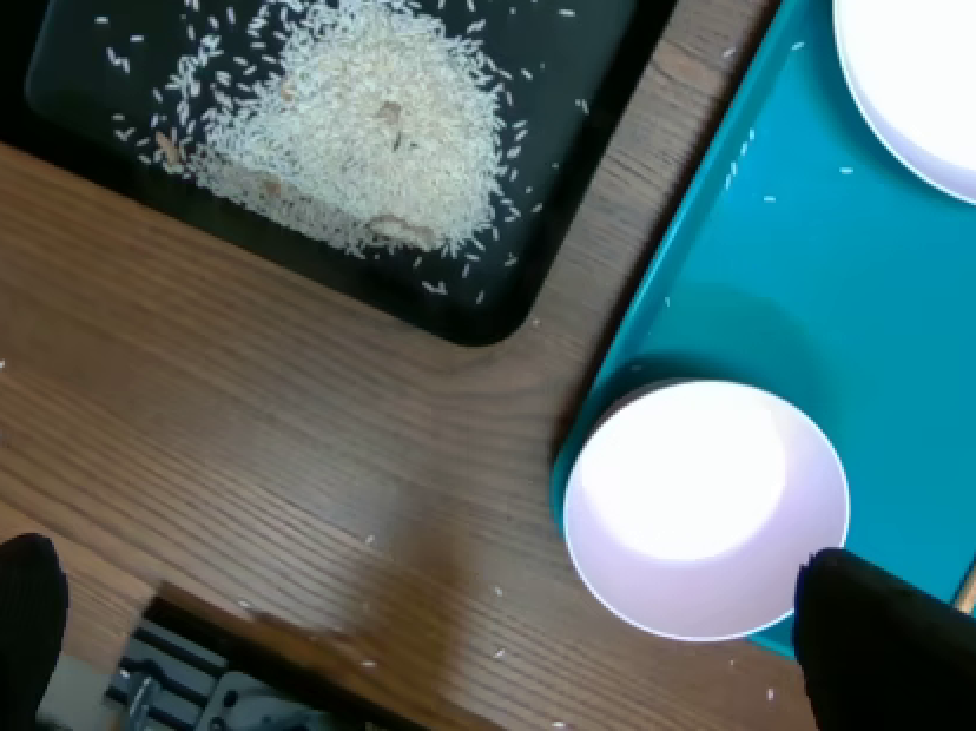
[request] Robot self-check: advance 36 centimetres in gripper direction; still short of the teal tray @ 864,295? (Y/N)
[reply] N.
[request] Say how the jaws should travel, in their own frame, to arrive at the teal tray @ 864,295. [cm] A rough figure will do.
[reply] right: 20; down: 8; forward: 24
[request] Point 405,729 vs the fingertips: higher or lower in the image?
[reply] Lower.
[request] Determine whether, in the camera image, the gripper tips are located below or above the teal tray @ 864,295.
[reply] Below.
